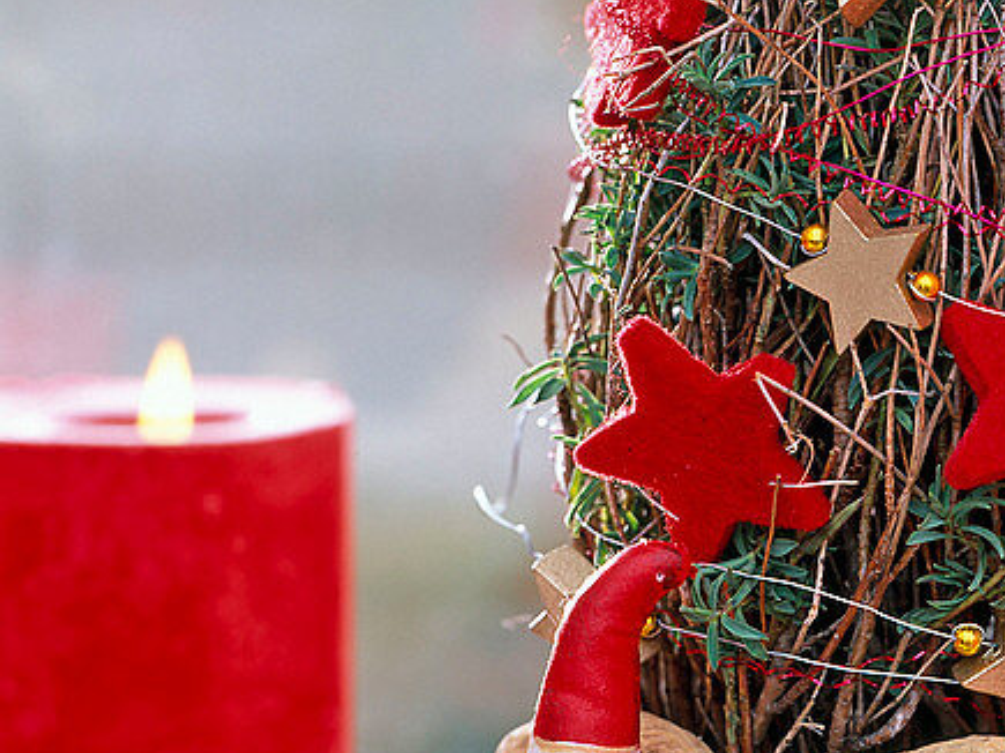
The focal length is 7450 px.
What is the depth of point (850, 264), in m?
1.036
